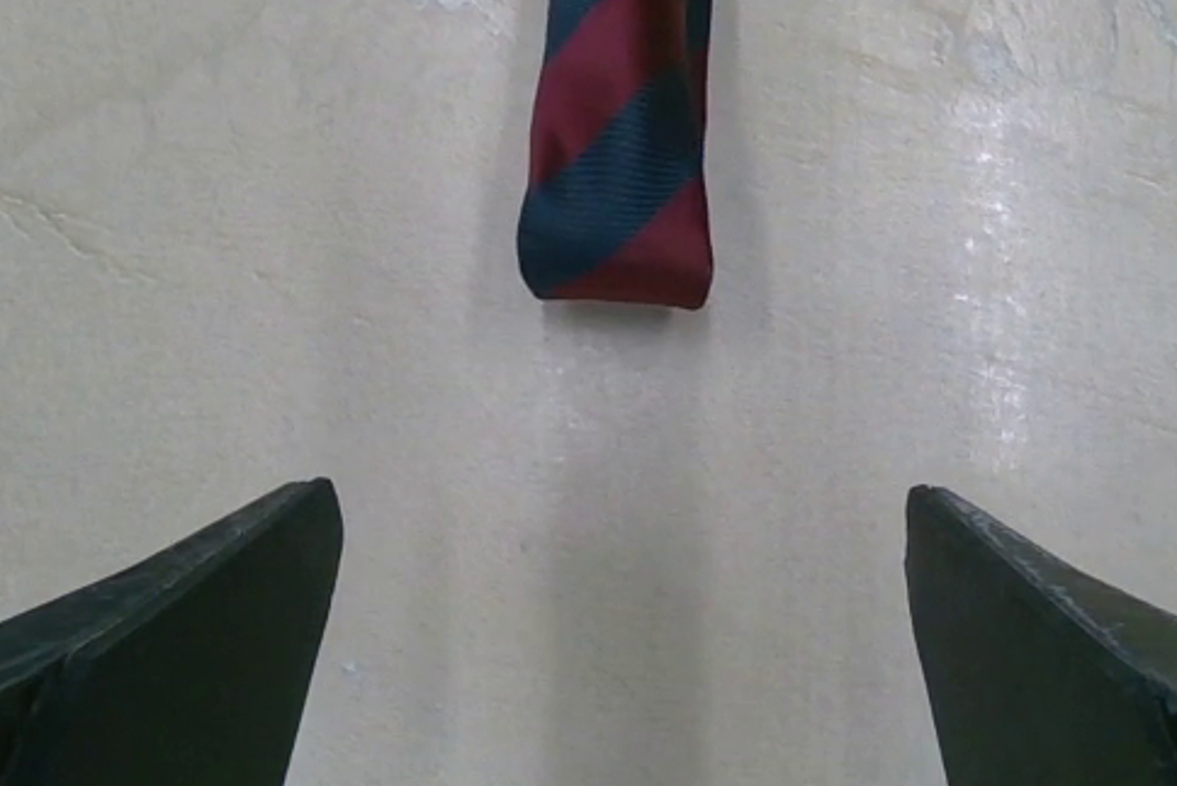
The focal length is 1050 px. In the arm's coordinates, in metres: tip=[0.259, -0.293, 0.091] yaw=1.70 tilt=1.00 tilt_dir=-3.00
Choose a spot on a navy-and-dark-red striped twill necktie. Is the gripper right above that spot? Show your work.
Navy-and-dark-red striped twill necktie: pixel (616, 246)
Spot straight below the gripper: (642, 511)
Offset right in the image ~ -0.004 m
Offset up in the image ~ 0.049 m
Image right, in the arm's axes = (cos(yaw), sin(yaw)) = (cos(1.70), sin(1.70)) = (-0.129, 0.992)
Image up, in the arm's axes = (-sin(yaw), cos(yaw)) = (-0.992, -0.129)
Move = offset right * image right + offset up * image up = -0.004 * (-0.129, 0.992) + 0.049 * (-0.992, -0.129) = (-0.048, -0.010) m
New position = tip + move = (0.259, -0.293) + (-0.048, -0.010) = (0.211, -0.303) m
Length of the move = sqrt((-0.048)**2 + (-0.010)**2) = 0.049 m
Lined up (within 0.02 m)? 0.049 >= 0.02, so no
